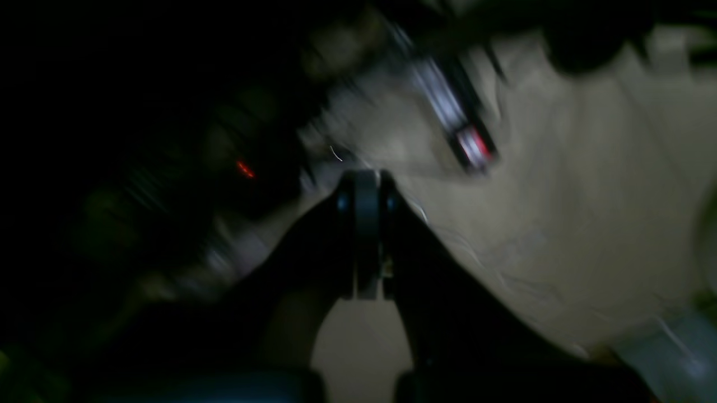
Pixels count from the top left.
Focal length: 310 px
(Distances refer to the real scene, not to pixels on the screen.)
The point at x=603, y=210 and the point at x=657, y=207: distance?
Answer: 0.043 metres
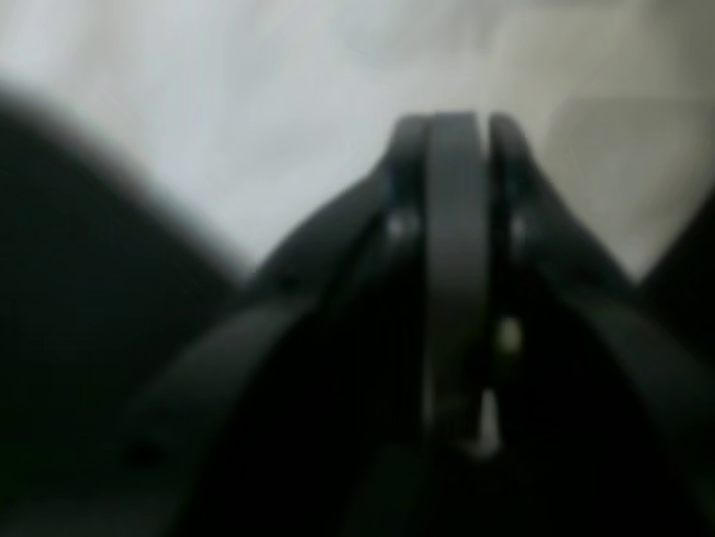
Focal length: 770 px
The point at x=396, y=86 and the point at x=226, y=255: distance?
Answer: 0.055 metres
